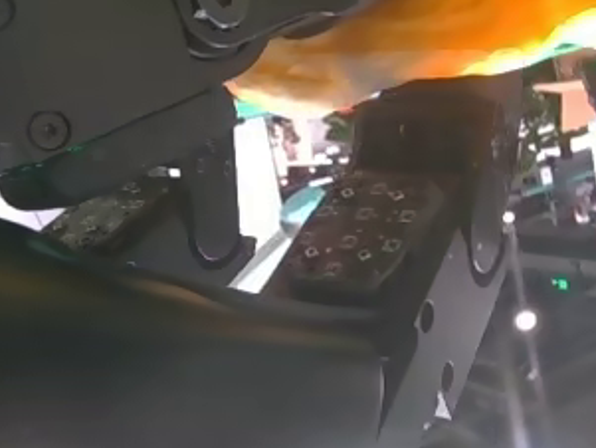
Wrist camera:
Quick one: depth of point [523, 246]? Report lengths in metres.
5.74m
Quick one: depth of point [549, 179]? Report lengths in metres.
5.67m
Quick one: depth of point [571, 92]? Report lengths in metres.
2.15m
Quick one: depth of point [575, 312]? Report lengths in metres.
5.14m
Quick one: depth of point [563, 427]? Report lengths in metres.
3.93m
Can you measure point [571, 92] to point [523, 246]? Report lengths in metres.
3.74m
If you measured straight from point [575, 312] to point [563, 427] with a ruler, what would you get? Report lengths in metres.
1.38m
